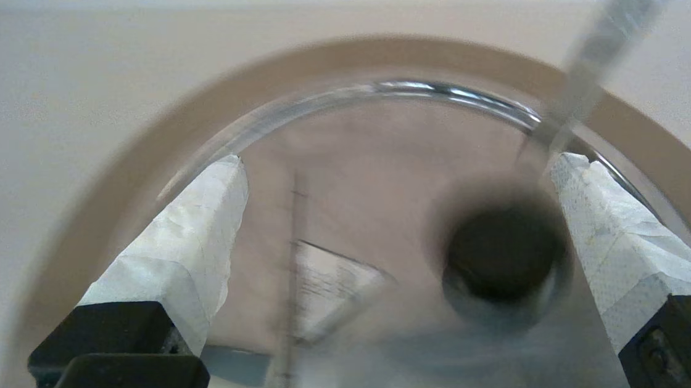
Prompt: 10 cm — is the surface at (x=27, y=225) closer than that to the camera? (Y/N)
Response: N

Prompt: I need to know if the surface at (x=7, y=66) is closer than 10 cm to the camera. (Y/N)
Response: N

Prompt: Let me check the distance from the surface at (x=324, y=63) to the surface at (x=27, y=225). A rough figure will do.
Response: 17 cm

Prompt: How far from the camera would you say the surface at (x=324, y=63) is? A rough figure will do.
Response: 23 cm

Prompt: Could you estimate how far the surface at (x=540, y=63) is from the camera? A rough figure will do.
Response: 22 cm

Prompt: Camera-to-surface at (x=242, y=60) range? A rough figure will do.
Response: 24 cm

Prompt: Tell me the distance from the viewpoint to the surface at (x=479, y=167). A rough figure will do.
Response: 20 cm

